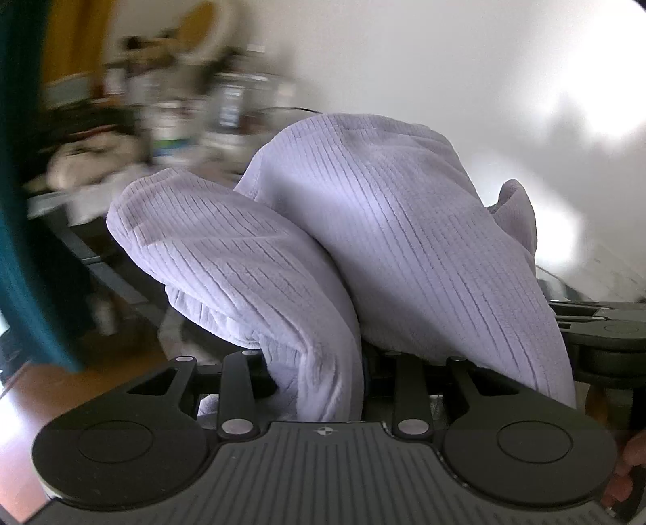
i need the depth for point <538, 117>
287 millimetres.

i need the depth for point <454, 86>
347 millimetres.

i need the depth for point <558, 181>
295 millimetres.

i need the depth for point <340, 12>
407 millimetres.

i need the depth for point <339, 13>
409 millimetres.

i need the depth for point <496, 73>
301 millimetres.

